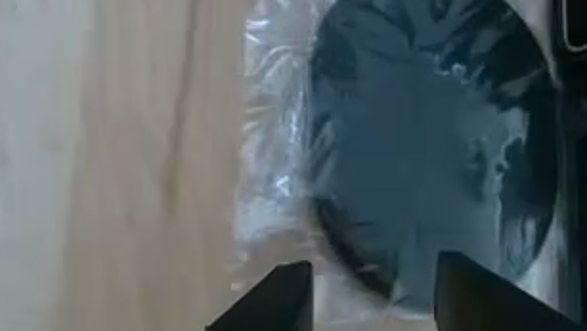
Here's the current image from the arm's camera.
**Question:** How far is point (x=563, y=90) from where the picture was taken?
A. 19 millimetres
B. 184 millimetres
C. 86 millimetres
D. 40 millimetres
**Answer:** B. 184 millimetres

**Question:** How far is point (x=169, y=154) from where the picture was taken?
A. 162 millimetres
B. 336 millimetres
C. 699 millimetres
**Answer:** A. 162 millimetres

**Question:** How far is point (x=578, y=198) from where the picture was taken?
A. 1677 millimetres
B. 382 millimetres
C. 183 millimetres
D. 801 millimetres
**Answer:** C. 183 millimetres

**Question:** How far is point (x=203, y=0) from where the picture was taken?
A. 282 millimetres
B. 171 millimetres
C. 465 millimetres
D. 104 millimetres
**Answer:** B. 171 millimetres

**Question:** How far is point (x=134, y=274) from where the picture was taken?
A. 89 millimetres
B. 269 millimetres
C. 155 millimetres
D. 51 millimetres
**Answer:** C. 155 millimetres

